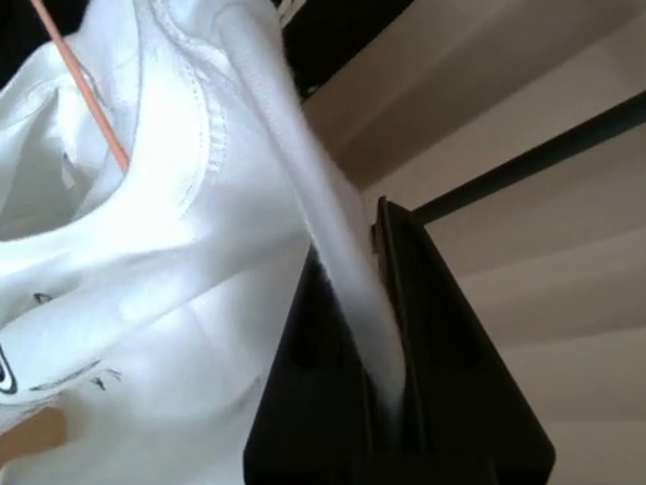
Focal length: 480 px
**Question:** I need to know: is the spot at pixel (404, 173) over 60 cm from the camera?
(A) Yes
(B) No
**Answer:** A

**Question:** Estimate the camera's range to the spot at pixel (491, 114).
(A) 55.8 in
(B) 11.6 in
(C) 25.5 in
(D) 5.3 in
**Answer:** C

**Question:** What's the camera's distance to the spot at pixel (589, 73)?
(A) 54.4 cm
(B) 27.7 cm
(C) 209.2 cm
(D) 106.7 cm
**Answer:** A

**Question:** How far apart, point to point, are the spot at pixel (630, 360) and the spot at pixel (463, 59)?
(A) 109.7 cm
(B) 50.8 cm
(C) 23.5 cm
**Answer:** B

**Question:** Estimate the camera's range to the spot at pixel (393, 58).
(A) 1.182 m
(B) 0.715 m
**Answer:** B

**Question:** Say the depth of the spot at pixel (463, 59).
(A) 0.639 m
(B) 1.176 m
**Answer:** A

